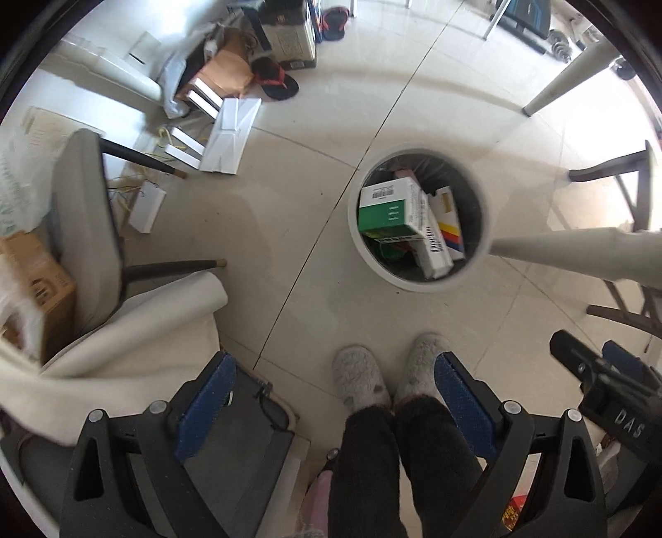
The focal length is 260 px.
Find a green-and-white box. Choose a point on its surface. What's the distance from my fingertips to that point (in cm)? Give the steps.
Where the fingertips would meet: pixel (333, 348), depth: about 13.1 cm
Green-and-white box: pixel (389, 206), depth: about 35.6 cm
Forward = object depth - fingertip depth = 35.6 - 13.1 = 22.5 cm
Right of the fingertips: about 8.1 cm
Down from the fingertips: about -14.5 cm
Distance = sqrt(forward^2 + right^2 + down^2) = sqrt(22.5^2 + 8.1^2 + (-14.5)^2) = 28.0 cm
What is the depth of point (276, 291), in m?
0.683
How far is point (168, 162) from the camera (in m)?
0.641
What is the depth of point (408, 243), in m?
0.450
